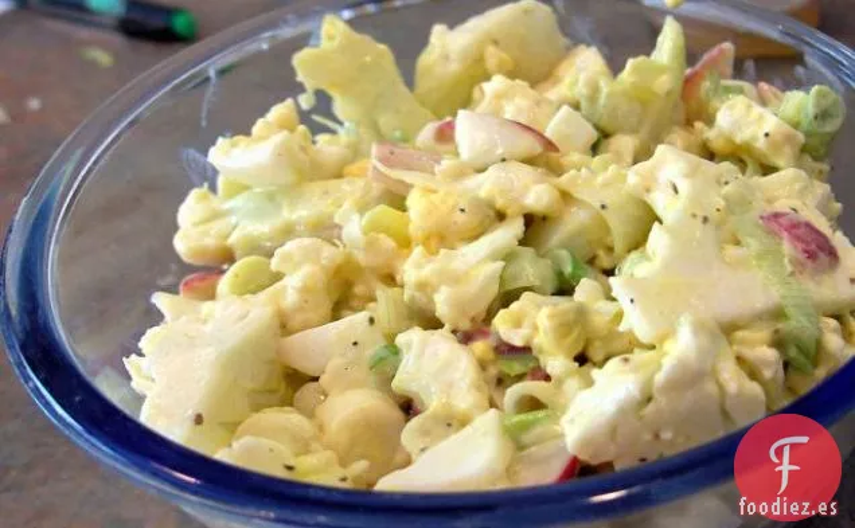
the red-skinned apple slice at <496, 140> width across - 10 millimeters
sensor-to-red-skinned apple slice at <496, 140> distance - 321 millimeters
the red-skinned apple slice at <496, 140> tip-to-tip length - 21 millimeters
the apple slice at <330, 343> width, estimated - 11 millimeters
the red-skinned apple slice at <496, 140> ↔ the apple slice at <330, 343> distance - 57 millimeters
